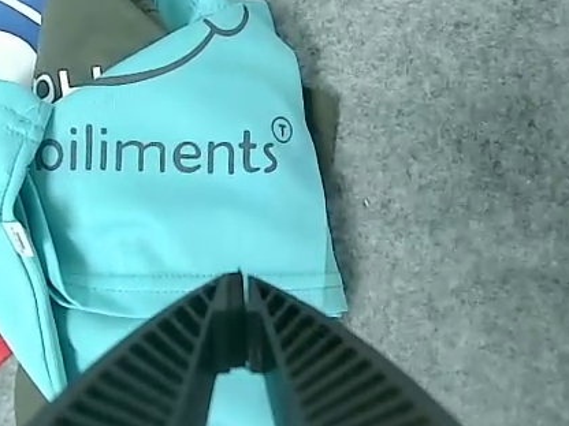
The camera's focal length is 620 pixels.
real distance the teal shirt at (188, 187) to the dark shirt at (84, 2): 9cm
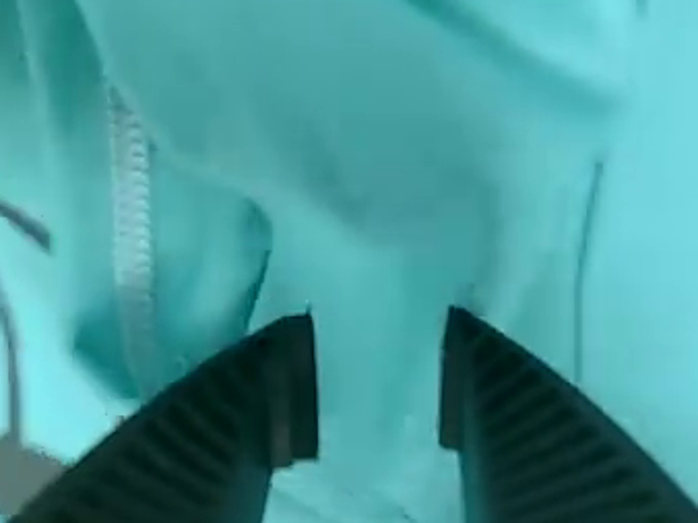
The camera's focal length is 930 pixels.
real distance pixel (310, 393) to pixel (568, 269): 6cm
